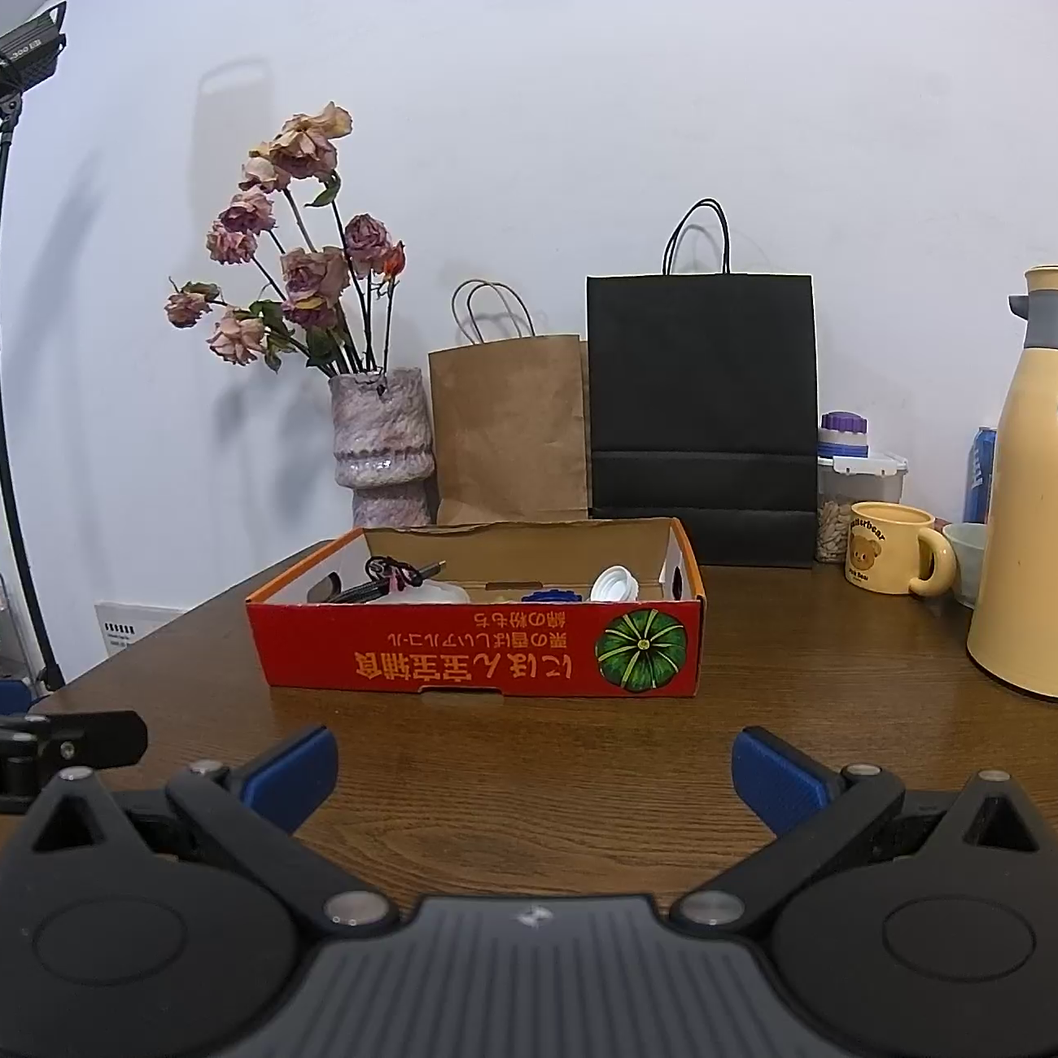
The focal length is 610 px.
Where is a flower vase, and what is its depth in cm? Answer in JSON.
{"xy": [379, 413], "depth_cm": 70.9}
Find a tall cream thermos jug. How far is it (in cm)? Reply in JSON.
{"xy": [1030, 567], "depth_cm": 32.5}
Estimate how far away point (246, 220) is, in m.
0.532
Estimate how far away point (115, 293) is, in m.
0.885
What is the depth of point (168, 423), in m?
0.947
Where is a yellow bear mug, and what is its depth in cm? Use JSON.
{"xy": [890, 538], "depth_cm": 52.7}
